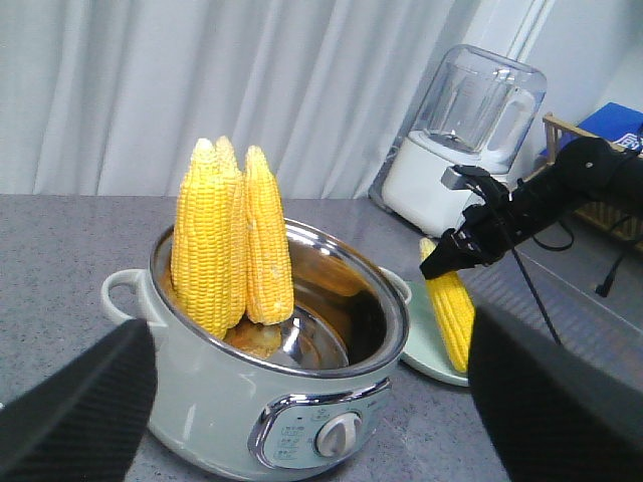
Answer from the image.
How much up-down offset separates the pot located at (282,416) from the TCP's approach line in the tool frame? down: 18.3 centimeters
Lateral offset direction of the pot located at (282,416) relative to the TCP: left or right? left
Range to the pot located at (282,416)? roughly 34.6 centimeters
